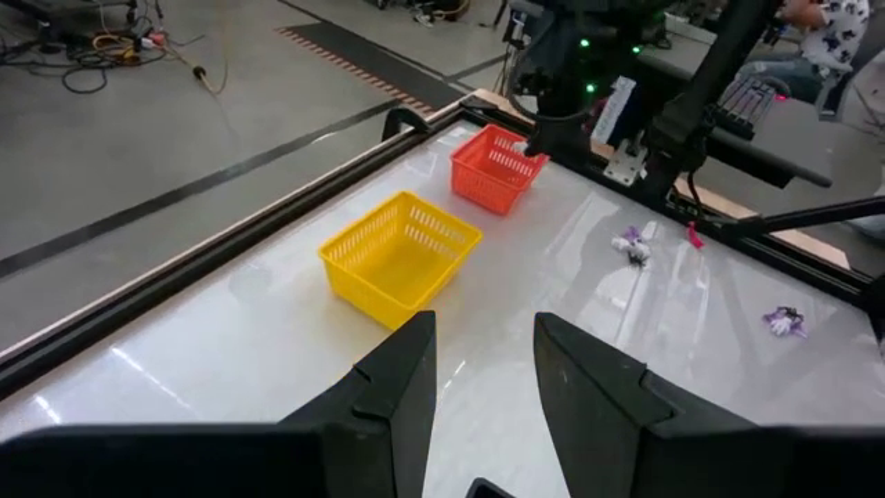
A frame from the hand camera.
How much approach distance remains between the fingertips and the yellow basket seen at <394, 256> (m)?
0.389

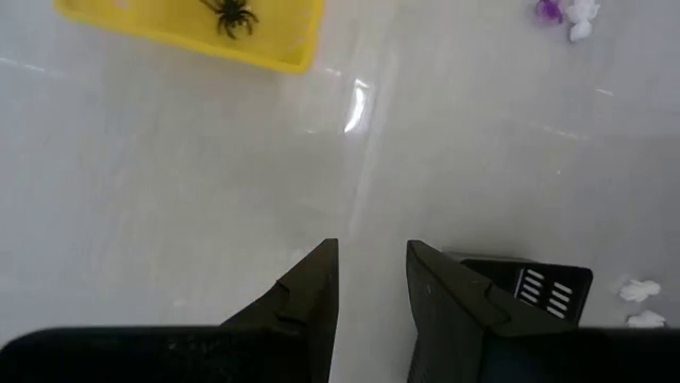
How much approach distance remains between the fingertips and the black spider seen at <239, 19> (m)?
0.132

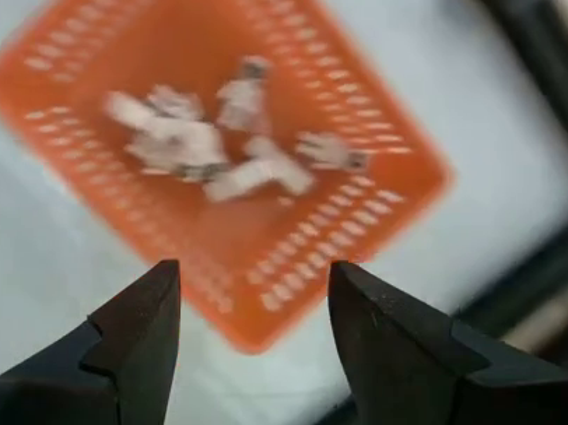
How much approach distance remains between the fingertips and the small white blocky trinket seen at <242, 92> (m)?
0.119

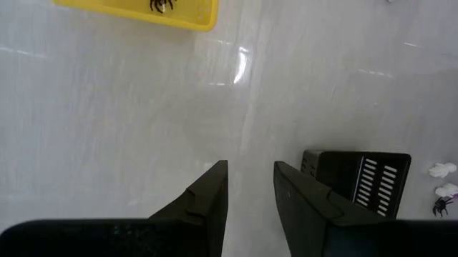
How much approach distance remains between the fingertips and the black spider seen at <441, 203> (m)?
0.190

